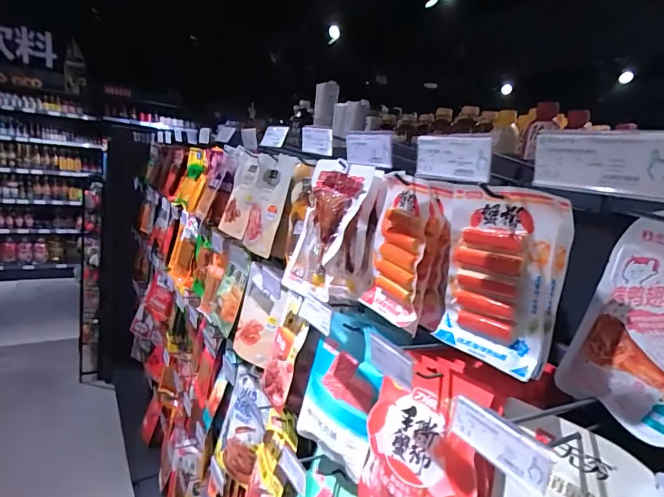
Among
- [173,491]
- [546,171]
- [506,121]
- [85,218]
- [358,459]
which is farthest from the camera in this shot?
[85,218]

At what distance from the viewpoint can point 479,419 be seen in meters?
0.391

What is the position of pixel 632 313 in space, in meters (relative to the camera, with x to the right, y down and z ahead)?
(0.352, 0.076, 0.478)

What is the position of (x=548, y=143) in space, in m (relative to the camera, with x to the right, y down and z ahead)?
(0.179, -0.087, 0.337)

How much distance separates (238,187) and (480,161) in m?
0.819

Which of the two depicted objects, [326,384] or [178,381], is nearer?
[326,384]

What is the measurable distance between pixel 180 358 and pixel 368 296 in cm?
128.7

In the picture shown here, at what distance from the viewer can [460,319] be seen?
0.532 metres

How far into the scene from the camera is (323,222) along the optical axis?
2.205ft

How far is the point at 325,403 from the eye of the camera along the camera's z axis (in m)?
0.723

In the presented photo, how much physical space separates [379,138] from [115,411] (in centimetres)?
258.7

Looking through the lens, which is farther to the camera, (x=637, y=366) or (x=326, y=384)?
(x=326, y=384)

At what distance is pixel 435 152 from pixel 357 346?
1.286ft

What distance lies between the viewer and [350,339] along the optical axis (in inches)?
28.22

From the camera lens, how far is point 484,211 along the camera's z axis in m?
0.508

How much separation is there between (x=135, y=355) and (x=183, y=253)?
126.2 cm

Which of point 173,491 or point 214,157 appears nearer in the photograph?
point 214,157

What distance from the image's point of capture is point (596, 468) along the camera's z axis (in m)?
0.455

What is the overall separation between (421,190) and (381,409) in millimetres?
346

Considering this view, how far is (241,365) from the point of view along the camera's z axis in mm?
1082

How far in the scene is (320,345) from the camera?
75.0 centimetres

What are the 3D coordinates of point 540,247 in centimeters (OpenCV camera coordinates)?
(23.7, -0.1, 46.3)

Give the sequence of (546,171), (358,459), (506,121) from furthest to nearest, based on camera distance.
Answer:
1. (506,121)
2. (358,459)
3. (546,171)
